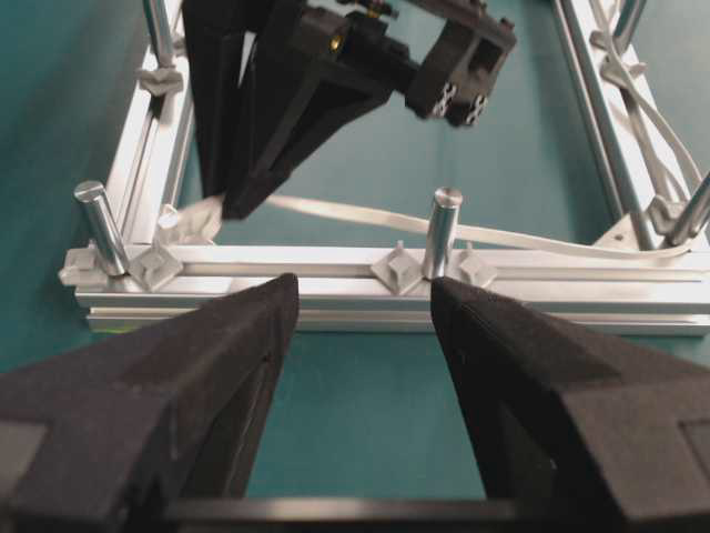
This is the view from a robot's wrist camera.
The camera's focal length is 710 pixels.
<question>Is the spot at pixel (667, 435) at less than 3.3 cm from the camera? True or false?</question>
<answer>false</answer>
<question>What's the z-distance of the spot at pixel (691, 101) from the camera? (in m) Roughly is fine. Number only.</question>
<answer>0.45</answer>
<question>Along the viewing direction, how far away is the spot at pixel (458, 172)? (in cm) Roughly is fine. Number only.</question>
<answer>41</answer>
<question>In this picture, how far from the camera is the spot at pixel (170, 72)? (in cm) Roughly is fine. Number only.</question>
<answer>40</answer>
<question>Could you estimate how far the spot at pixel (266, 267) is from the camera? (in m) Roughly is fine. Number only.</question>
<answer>0.34</answer>
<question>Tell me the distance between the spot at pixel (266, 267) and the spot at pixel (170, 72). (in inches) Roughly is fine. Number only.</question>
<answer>6</answer>
